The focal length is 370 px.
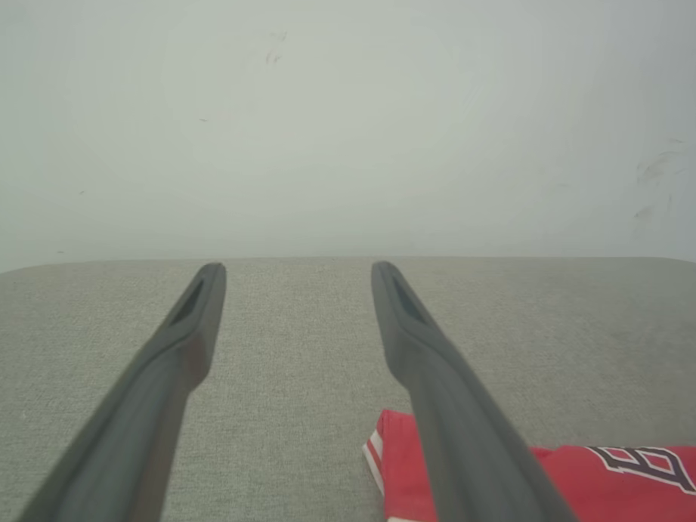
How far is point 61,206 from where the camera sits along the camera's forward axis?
586mm

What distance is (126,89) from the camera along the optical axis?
1.725 feet

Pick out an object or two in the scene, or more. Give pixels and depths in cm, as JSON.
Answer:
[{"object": "wall", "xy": [313, 124], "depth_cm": 60.0}]

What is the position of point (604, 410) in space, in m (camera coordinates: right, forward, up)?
(0.201, 0.310, -0.118)

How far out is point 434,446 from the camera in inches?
2.71

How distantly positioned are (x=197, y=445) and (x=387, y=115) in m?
0.546

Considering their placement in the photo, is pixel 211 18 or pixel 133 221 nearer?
pixel 211 18

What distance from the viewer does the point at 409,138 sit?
2.096ft

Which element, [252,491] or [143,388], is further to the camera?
[252,491]

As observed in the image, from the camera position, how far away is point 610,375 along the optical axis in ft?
1.136

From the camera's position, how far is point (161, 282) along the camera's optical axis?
430 mm

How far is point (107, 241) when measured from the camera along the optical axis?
0.626m

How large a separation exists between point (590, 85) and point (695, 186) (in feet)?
1.139

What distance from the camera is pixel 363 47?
564 mm

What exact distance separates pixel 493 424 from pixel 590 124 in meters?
0.790

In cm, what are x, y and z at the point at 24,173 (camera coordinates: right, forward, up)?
(-53.5, 55.1, 14.5)

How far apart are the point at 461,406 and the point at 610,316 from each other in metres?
0.455

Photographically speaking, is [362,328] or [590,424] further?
[362,328]
